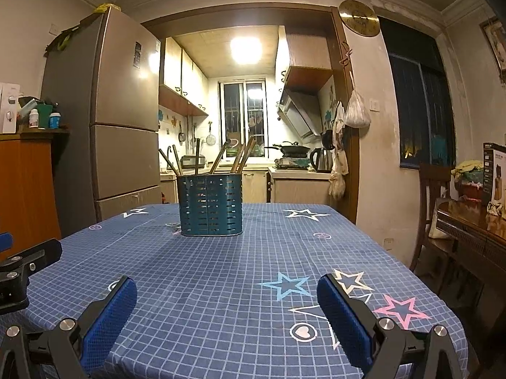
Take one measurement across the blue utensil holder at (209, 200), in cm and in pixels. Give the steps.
Actual span ≈ 14.3 cm
Edges: (179, 205), (241, 204)
Span in the image = √((241 − 179)² + (205 − 204)²) = 62 px
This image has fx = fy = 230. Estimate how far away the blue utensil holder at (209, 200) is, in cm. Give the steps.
Distance from the camera = focal length × actual span ÷ span in the image = 230 × 14.3 ÷ 62 = 53.0 cm
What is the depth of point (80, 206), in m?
0.93
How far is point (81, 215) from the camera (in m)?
0.94
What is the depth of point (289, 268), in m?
0.34
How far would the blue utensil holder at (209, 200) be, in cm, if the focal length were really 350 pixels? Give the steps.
Distance from the camera = focal length × actual span ÷ span in the image = 350 × 14.3 ÷ 62 = 80.7 cm
